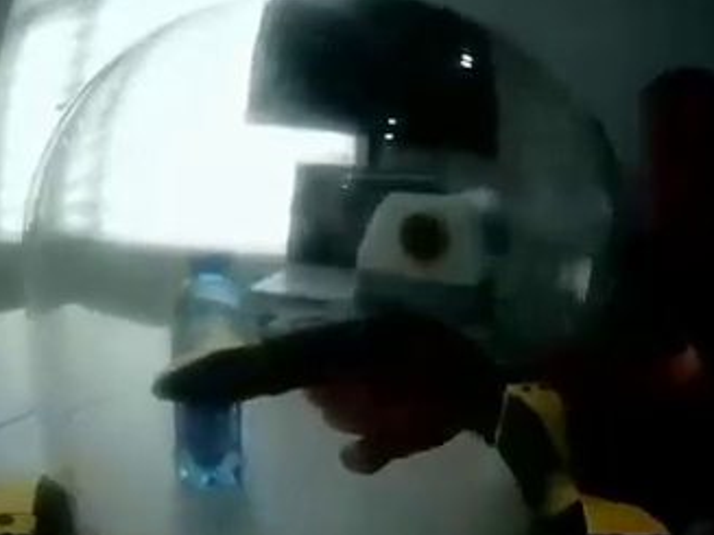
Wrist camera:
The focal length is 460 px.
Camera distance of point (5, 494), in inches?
2.9 in

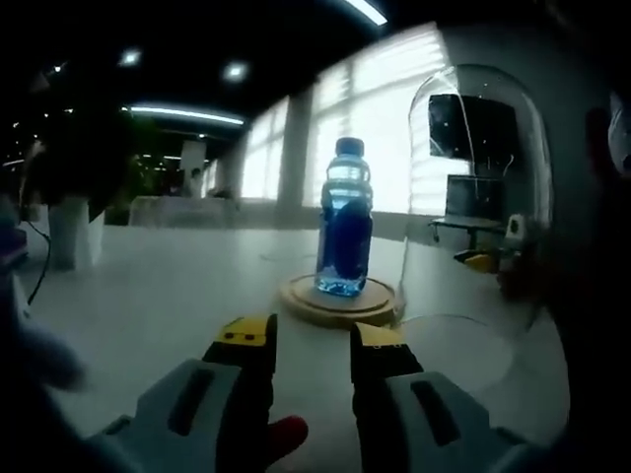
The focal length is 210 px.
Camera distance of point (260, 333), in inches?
3.5 in

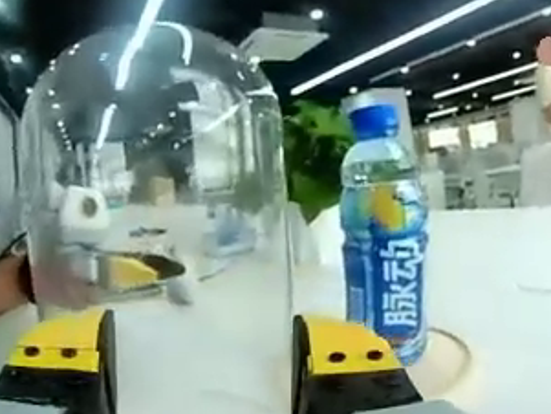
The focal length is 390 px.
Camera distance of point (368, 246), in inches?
11.0 in

